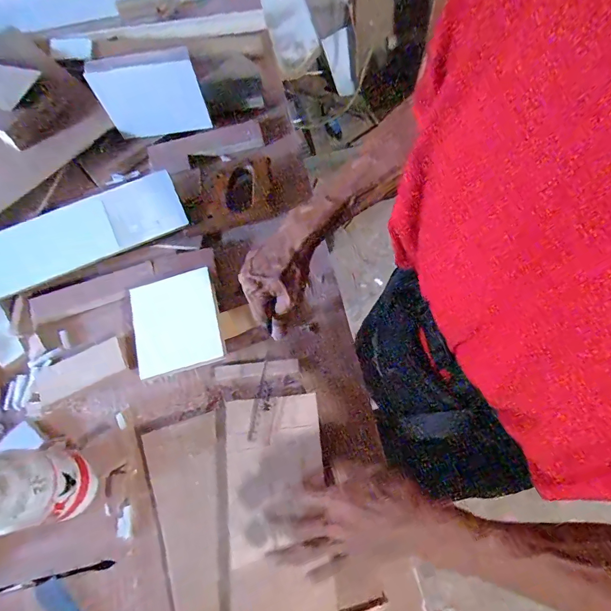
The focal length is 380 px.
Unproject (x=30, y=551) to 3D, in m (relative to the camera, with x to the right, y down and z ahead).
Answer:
(-0.327, 0.293, 0.443)

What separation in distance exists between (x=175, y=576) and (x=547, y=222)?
517mm

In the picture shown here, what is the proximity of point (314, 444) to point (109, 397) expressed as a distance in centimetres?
28.5

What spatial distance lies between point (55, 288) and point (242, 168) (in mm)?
324

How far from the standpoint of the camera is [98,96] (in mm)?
587

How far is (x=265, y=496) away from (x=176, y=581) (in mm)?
144

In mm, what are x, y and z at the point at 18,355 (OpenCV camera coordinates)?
(-390, 69, 523)

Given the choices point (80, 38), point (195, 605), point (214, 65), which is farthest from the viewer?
point (80, 38)

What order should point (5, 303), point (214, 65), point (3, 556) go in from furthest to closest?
point (214, 65), point (5, 303), point (3, 556)

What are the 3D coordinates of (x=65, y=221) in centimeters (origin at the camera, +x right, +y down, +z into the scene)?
(-36.5, -12.6, 59.6)

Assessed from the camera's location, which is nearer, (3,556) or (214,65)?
(3,556)

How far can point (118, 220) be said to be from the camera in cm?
57.4

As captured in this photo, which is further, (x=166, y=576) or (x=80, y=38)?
(x=80, y=38)

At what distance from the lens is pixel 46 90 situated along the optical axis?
1.976ft

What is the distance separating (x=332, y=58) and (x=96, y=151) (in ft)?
4.31

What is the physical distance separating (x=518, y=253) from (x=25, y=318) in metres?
0.61

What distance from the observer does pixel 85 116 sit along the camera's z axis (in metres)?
0.63

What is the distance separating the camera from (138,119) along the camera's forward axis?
24.92 inches

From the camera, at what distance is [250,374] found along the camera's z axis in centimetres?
49.5

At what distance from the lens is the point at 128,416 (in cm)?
49.5

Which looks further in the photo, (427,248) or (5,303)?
(5,303)

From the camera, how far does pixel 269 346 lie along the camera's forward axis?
500 millimetres

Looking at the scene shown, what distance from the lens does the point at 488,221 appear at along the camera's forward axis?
31.9 centimetres
